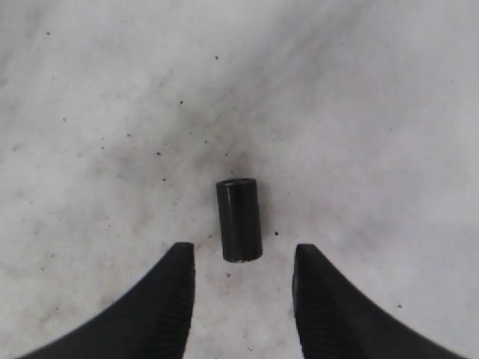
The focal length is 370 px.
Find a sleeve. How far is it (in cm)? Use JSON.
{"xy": [239, 221], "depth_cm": 15.8}
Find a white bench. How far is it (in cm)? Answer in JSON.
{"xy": [359, 111], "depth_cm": 17.6}
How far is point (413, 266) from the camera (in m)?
0.182
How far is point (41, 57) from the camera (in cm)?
16.2
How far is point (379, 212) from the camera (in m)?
0.180
